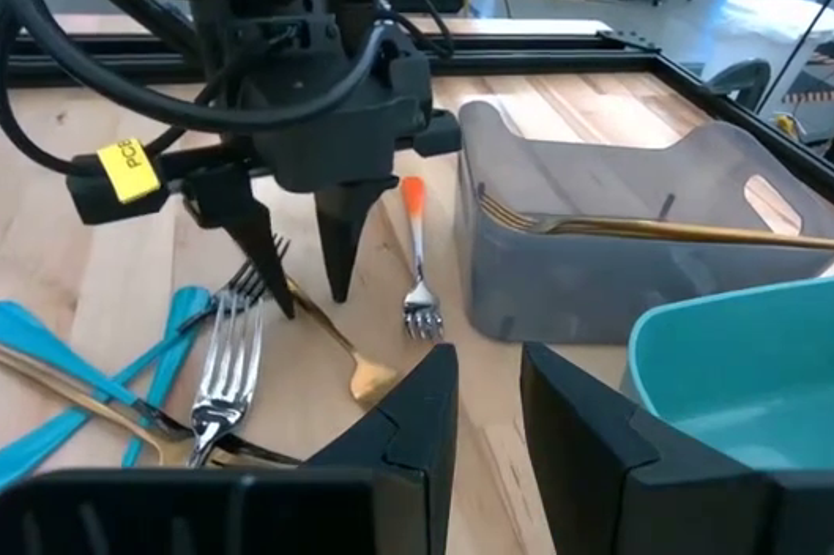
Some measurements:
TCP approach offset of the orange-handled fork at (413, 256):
22.0 cm
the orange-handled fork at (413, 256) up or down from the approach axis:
Down
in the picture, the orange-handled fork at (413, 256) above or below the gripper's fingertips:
Above
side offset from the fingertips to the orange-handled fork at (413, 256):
Left: 3.2 cm
